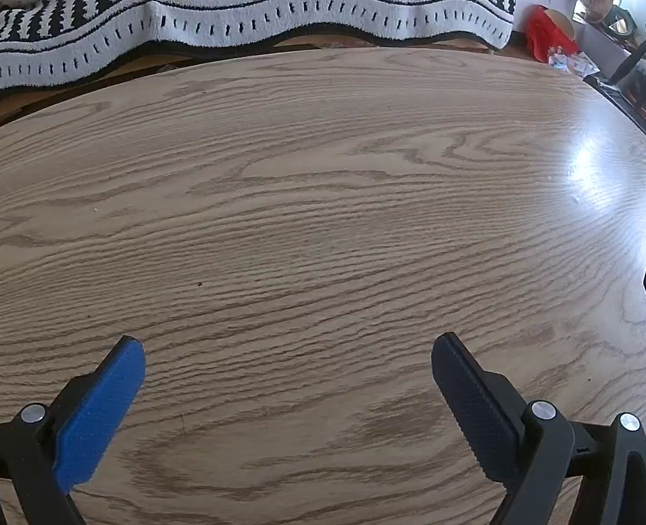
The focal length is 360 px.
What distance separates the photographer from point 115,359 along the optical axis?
0.289ft

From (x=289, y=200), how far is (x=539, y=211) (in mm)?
195

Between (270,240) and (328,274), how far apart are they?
0.135ft

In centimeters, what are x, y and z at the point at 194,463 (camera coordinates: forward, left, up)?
(13.7, 5.6, -9.4)

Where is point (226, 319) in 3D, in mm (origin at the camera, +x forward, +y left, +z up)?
(180, 50, -30)

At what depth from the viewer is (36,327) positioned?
0.16 meters

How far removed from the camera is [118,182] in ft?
0.75

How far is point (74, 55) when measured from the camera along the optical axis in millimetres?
574

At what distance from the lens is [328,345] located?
0.580 ft

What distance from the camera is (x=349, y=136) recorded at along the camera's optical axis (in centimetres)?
27.2

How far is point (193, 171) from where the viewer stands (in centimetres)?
23.9

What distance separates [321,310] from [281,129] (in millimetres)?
161

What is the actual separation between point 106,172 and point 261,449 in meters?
0.23

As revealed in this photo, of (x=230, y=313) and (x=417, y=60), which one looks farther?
(x=417, y=60)

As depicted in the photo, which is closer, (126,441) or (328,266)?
(126,441)

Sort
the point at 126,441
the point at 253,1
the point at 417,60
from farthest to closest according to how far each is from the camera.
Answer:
the point at 253,1, the point at 417,60, the point at 126,441

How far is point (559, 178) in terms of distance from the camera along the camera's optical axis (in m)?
0.27

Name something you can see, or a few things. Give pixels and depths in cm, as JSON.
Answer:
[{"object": "wooden table", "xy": [283, 185], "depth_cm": 23.7}]
